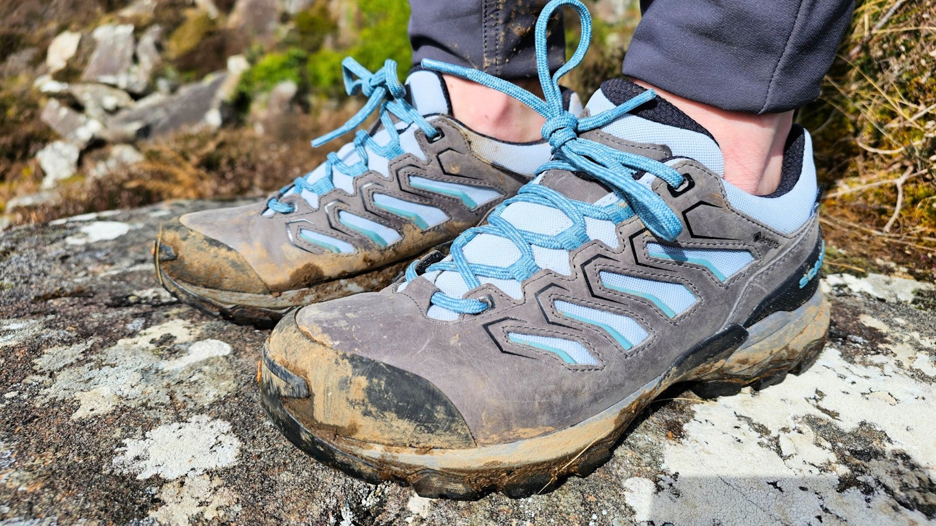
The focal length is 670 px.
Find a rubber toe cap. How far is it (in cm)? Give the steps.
Pixel: (357, 393)
Edge pixels: (263, 356), (472, 442)
Size in pixels = sqrt((472 - 263)^2 + (442 - 356)^2) = 226 px
Actual size ≈ 8.1 cm
Depth = focal length * actual size / size in pixels = 670 * 8.1 / 226 = 24.0 cm
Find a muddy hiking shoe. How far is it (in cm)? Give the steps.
Pixel: (348, 205)
Edge pixels: (176, 295), (576, 97)
Size in pixels = sqrt((576 - 176)^2 + (295 - 97)^2) = 446 px
Actual size ≈ 23.5 cm
Depth = focal length * actual size / size in pixels = 670 * 23.5 / 446 = 35.3 cm
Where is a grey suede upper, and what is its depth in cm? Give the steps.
Pixel: (544, 379)
Edge pixels: (293, 371), (817, 237)
Size in pixels = sqrt((817 - 293)^2 + (371 - 237)^2) = 541 px
Actual size ≈ 20.7 cm
Depth = focal length * actual size / size in pixels = 670 * 20.7 / 541 = 25.6 cm
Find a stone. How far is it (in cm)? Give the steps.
Pixel: (173, 112)
Edge pixels: (106, 132), (222, 95)
Size in pixels = sqrt((222 - 106)^2 + (132 - 95)^2) = 122 px
Actual size ≈ 28.8 cm
Depth = focal length * actual size / size in pixels = 670 * 28.8 / 122 = 158.2 cm
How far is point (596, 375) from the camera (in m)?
0.25
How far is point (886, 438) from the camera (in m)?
0.27
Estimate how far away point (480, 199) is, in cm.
36.1
